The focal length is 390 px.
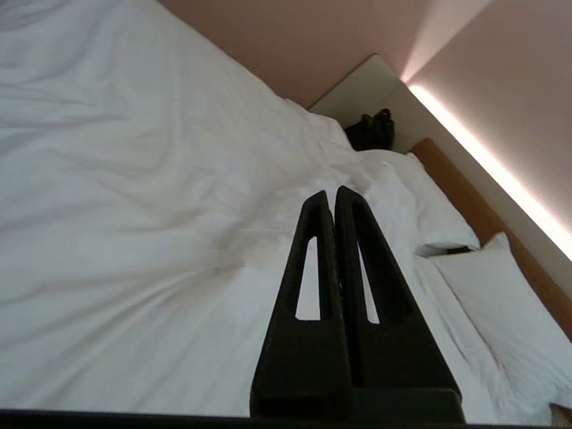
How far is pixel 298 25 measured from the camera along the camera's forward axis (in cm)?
235.6

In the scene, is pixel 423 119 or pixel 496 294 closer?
pixel 496 294

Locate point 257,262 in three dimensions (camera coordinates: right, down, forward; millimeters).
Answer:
(-44, 72, 586)

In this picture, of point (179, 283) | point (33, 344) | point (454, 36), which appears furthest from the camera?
point (454, 36)

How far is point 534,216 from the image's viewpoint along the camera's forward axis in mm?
1888

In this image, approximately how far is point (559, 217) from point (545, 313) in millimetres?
567

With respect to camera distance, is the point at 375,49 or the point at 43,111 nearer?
the point at 43,111

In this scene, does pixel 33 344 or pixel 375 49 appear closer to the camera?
pixel 33 344

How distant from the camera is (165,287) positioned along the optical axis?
497 mm

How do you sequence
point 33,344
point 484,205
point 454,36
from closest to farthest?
point 33,344
point 484,205
point 454,36

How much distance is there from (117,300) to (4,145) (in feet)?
0.860

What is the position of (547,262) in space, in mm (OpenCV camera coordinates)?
(1195, 219, 1715)

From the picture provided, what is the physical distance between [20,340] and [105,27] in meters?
0.970

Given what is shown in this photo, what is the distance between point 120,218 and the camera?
0.531 metres

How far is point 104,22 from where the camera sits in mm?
1067

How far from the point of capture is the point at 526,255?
70.19 inches

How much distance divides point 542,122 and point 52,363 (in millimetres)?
2328

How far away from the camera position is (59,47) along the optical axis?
2.823ft

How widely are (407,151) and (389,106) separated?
1.426ft

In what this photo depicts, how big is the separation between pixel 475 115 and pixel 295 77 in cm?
116.6

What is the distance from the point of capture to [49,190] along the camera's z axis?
497 mm

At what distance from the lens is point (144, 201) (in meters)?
0.569

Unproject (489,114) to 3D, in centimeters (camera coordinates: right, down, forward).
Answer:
(119.5, -59.0, 223.3)
